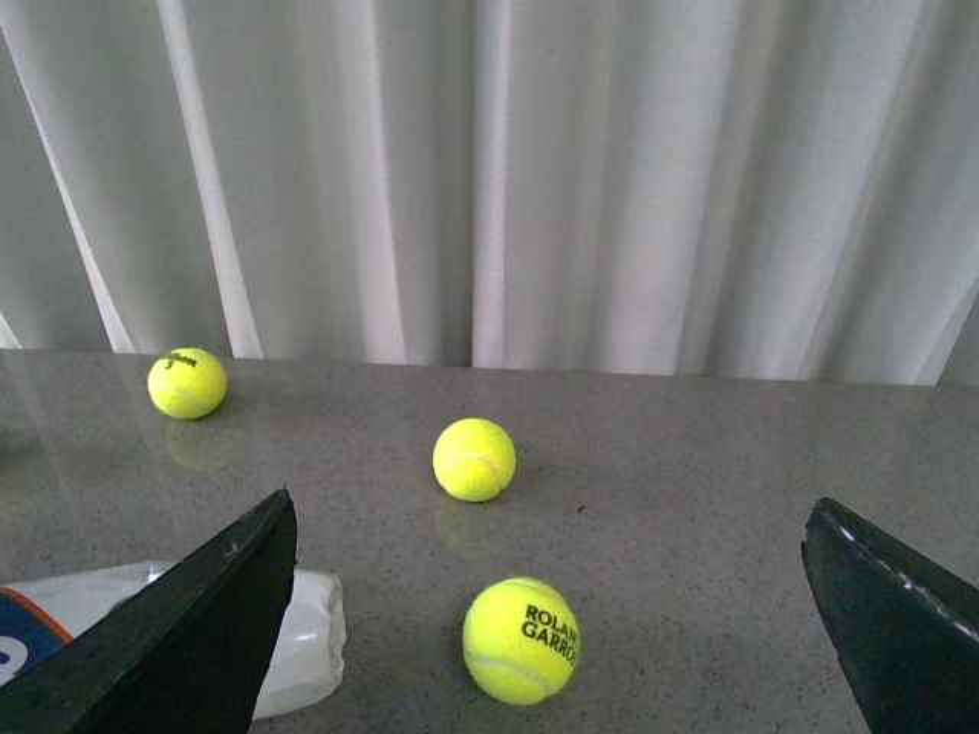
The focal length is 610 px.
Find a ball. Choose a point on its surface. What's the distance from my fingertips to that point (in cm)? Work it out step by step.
Where the fingertips would meet: pixel (537, 511), depth ≈ 10.0 cm
Ball: pixel (522, 641), depth ≈ 33.3 cm
Forward = object depth - fingertip depth = 33.3 - 10.0 = 23.3 cm
Right of the fingertips ≈ 1.0 cm
Down from the fingertips ≈ 12.4 cm
Straight-line distance = √(forward² + right² + down²) = √(23.3² + 1.0² + 12.4²) = 26.4 cm
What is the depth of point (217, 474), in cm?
53.8
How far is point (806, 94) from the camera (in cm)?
57.7
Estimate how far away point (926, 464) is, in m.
0.581
